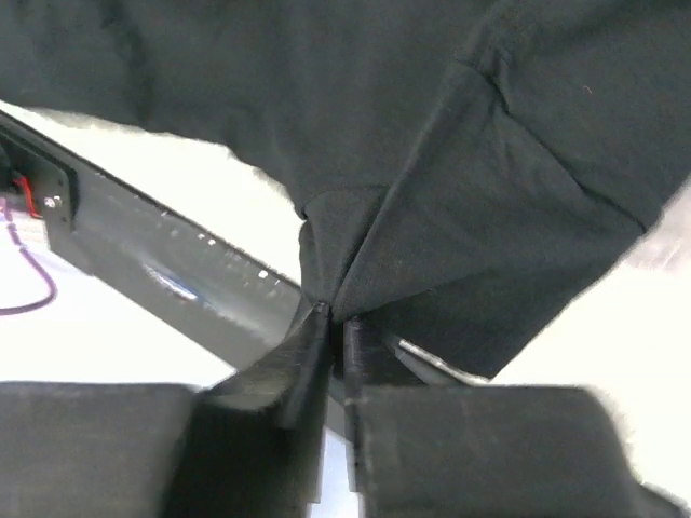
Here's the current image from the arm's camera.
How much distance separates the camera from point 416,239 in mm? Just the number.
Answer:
201
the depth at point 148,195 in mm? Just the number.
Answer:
359
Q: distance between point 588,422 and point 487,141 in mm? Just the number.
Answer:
195
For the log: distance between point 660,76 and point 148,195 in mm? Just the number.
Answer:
355
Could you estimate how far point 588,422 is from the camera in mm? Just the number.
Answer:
32
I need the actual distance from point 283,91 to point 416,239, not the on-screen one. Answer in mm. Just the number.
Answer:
130
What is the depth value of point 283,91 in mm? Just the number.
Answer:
257
